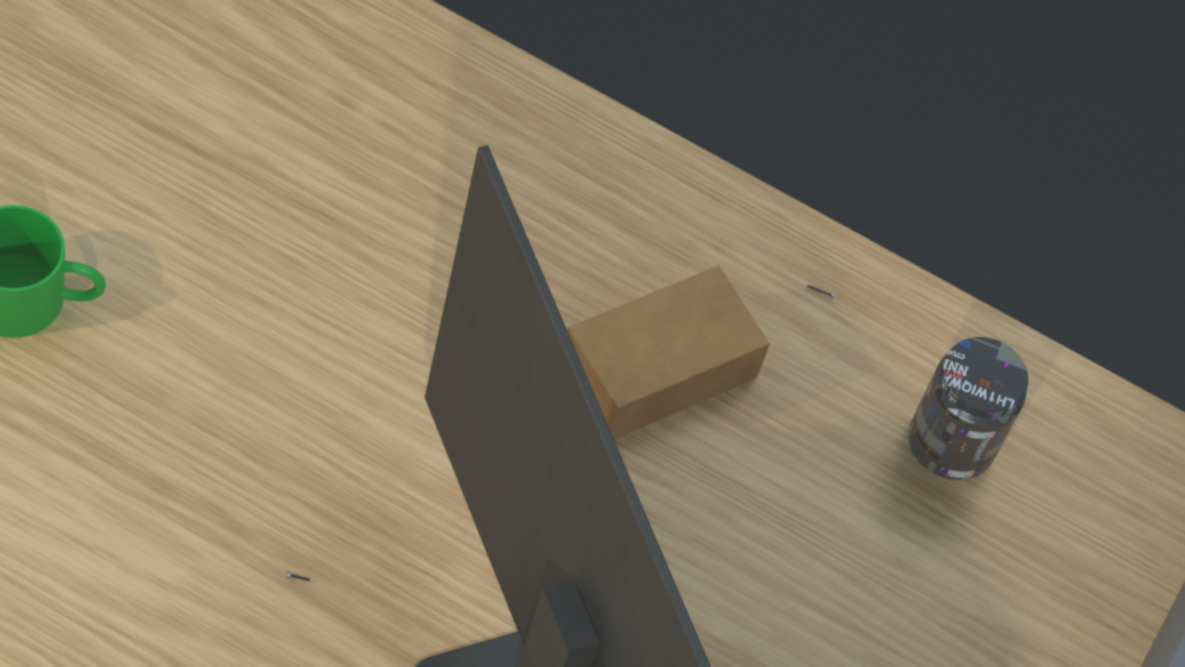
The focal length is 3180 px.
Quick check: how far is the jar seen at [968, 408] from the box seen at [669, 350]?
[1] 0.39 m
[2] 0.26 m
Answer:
[2]
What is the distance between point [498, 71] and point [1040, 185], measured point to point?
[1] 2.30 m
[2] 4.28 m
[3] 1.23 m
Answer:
[3]
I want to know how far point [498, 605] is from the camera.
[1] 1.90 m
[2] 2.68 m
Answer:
[2]
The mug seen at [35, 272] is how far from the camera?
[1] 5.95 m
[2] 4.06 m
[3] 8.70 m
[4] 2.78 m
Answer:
[4]
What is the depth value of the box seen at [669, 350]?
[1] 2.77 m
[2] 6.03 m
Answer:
[1]
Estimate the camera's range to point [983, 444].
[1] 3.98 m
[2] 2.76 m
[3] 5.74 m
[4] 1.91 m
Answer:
[2]
